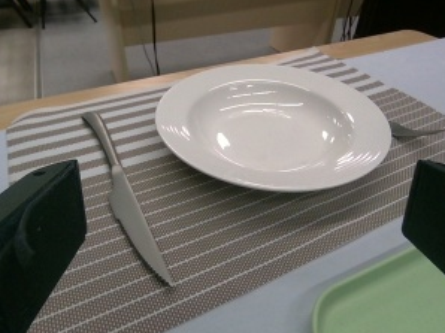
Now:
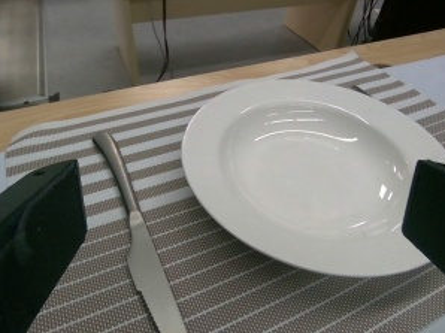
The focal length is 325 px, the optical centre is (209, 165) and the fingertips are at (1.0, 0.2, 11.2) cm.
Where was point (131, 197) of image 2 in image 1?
[114, 156]
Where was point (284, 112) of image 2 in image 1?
[243, 88]
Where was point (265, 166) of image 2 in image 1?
[228, 130]
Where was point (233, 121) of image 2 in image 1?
[200, 96]
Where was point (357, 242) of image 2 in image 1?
[301, 173]
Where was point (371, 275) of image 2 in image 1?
[313, 189]
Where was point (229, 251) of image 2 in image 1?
[197, 191]
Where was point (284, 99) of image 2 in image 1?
[244, 79]
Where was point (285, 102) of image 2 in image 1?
[245, 81]
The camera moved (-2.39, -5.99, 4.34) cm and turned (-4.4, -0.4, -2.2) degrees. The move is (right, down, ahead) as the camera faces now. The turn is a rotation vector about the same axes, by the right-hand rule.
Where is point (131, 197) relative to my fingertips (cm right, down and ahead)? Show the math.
In image 1: (114, 156)
Lens distortion: small
Without the rotation = (114, 156) rotated by (4.4, 0.4, 2.2) degrees = (117, 127)
Parallax in y = 127 − 197 = -70 px
Pixels from centre = 127 − 165 = -38 px
Depth = (focal length × move down − pixels from centre × move ahead) / parallax = (325 × (-5.99) − (-38) × 4.34) / (-70) = (-1946.75 − (-164.92)) / (-70) = -1781.83 / (-70) = 25.5 cm
Right of the camera = (x − centre x) × depth / focal length = (131 − 209) × 25.5 / 325 = -6.1 cm
Down from the camera = (y − centre y) × depth / focal length = (197 − 165) × 25.5 / 325 = 2.5 cm
From the fingertips = (right, down, depth) − fingertips = (-6.1, 2.5, 25.5) − (1.0, 0.2, 11.2) = (-7.1, 2.3, 14.3) cm
Between the fingers? no
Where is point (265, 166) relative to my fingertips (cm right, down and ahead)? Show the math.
In image 1: (228, 130)
Lens distortion: small
Without the rotation = (228, 130) rotated by (4.4, 0.4, 2.2) degrees = (232, 105)
Parallax in y = 105 − 166 = -61 px
Pixels from centre = 105 − 165 = -60 px
Depth = (focal length × move down − pixels from centre × move ahead) / parallax = (325 × (-5.99) − (-60) × 4.34) / (-61) = (-1946.75 − (-260.4)) / (-61) = -1686.35 / (-61) = 27.6 cm
Right of the camera = (x − centre x) × depth / focal length = (265 − 209) × 27.6 / 325 = 4.8 cm
Down from the camera = (y − centre y) × depth / focal length = (166 − 165) × 27.6 / 325 = 0.1 cm
From the fingertips = (right, down, depth) − fingertips = (4.8, 0.1, 27.6) − (1.0, 0.2, 11.2) = (3.8, -0.1, 16.4) cm
Between the fingers? no
